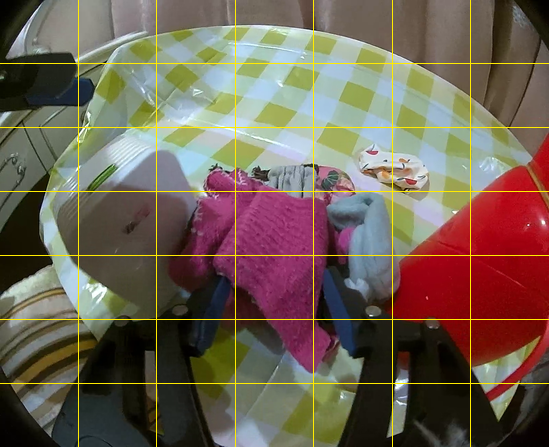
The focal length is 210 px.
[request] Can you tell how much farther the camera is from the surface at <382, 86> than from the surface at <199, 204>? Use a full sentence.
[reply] How much farther the surface at <382, 86> is than the surface at <199, 204> from the camera: 18.3 centimeters.
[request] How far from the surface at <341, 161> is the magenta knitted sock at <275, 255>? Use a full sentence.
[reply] A straight line from the magenta knitted sock at <275, 255> to the surface at <341, 161> would be 21.4 centimeters long.
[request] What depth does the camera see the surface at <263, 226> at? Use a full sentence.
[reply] Seen from the camera, the surface at <263, 226> lies at a depth of 12.5 centimeters.
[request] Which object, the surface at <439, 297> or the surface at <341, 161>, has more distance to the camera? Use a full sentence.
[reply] Of the surface at <439, 297> and the surface at <341, 161>, the more remote from the camera is the surface at <341, 161>.
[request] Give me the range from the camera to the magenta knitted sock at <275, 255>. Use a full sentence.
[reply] In this image, the depth of the magenta knitted sock at <275, 255> is roughly 12.0 centimeters.
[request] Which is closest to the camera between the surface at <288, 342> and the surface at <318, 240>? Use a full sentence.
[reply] Of the surface at <288, 342> and the surface at <318, 240>, nearest the camera position is the surface at <288, 342>.
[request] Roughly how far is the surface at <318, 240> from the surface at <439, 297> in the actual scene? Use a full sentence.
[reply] The surface at <318, 240> and the surface at <439, 297> sit about 9.3 centimeters from each other.
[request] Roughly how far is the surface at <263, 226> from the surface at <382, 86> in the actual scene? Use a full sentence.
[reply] The distance from the surface at <263, 226> to the surface at <382, 86> is 37.7 centimeters.
